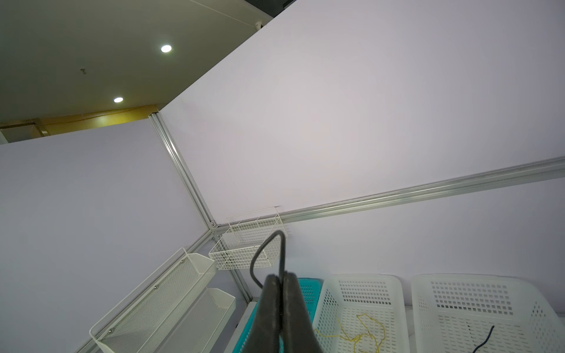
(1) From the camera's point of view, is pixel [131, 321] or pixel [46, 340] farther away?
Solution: Pixel [131, 321]
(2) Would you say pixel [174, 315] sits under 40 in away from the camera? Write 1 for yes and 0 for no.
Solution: 1
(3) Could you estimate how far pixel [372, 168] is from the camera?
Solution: ~22.6 in
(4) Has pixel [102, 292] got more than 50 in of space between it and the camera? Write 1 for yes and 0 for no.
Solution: 0
